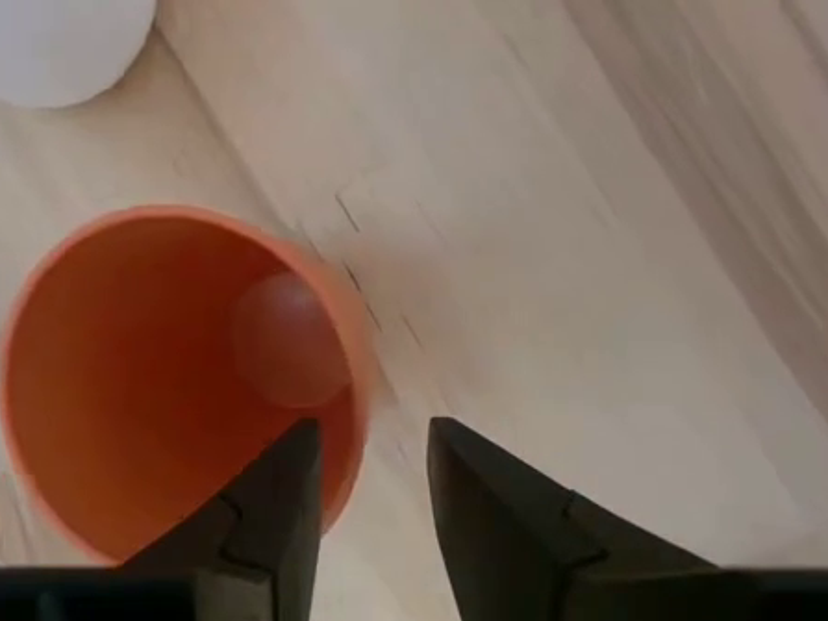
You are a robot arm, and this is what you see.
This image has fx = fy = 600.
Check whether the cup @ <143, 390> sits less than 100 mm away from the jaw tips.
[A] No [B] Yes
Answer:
[B]
